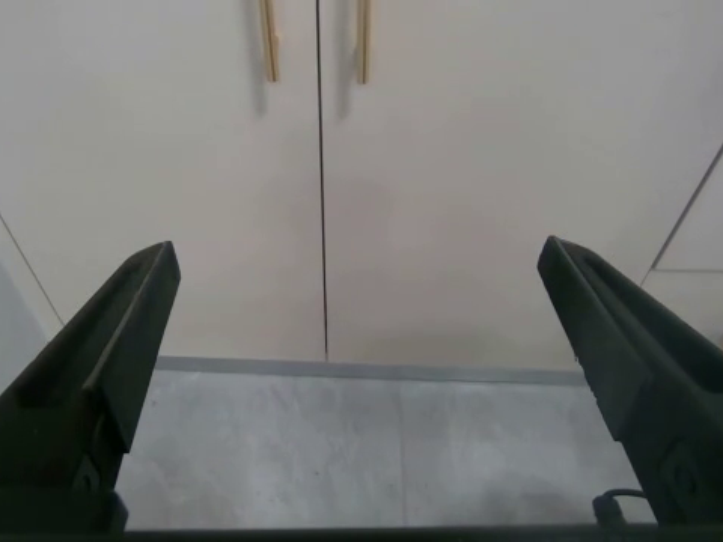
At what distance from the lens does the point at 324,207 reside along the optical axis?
1.799 feet

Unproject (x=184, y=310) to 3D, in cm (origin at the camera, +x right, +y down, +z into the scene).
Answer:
(-24.8, 5.6, 65.6)

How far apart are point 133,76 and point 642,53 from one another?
0.463 m

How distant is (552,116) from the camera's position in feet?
1.587

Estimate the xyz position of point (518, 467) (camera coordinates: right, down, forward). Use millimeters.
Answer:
(232, 294, 737)

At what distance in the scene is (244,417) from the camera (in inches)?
29.98

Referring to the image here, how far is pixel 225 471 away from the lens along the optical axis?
0.695 m

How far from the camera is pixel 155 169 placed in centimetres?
50.7

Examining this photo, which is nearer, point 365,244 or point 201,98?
point 201,98

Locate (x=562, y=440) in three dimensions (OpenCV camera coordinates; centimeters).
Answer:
(31.2, 26.6, 77.9)

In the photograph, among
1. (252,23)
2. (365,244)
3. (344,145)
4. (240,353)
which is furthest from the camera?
(240,353)

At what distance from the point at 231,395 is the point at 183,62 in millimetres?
536

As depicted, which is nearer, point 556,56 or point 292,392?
point 556,56

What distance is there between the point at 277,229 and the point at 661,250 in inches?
18.03

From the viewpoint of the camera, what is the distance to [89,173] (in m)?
0.509

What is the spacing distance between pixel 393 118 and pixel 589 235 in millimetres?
277

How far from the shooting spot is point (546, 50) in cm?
44.2

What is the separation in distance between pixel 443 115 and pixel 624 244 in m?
0.283

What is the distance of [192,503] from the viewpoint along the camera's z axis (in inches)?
25.91

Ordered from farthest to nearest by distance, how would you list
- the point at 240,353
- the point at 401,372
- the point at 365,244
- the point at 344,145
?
the point at 401,372 → the point at 240,353 → the point at 365,244 → the point at 344,145

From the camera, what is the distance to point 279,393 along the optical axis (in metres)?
0.798

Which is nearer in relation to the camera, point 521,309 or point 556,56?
point 556,56

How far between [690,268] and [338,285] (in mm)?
438
